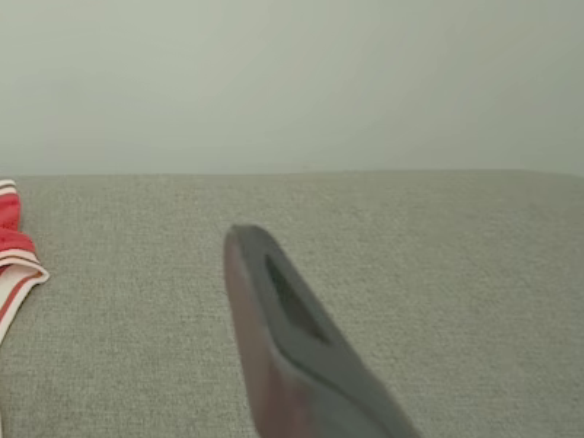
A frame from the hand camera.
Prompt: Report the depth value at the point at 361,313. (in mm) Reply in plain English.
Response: The point at 361,313 sits about 341 mm away.

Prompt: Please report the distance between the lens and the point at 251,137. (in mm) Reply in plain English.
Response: 627 mm from the camera.

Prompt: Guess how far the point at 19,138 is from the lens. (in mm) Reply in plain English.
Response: That's 581 mm.

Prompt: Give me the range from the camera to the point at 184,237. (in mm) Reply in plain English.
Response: Depth: 379 mm.

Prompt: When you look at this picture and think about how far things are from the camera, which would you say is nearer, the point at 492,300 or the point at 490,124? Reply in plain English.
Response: The point at 492,300, it seems.

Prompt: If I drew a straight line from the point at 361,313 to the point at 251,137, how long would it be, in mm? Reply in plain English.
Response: Just about 313 mm.

